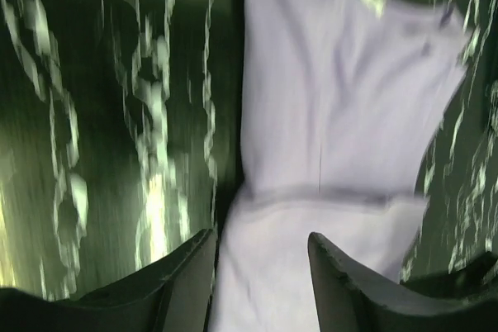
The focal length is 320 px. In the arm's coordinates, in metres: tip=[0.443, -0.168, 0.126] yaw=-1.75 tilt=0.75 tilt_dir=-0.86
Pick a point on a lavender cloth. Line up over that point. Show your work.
Lavender cloth: at (349, 87)
Going straight down, the gripper lands at: (186, 183)
Offset right in the image ≈ 0.146 m
Offset up in the image ≈ 0.072 m
Image right, in the arm's axes = (cos(yaw), sin(yaw)) = (cos(-1.75), sin(-1.75)) = (-0.178, -0.984)
Image up, in the arm's axes = (-sin(yaw), cos(yaw)) = (0.984, -0.178)
Move = offset right * image right + offset up * image up = 0.146 * (-0.178, -0.984) + 0.072 * (0.984, -0.178) = (0.045, -0.156) m
Target = tip + move = (0.443, -0.168) + (0.045, -0.156) = (0.488, -0.324) m
Length of the move = sqrt(0.045^2 + (-0.156)^2) = 0.162 m
Lined up before moving (within 0.02 m)? 0.162 >= 0.02, so no
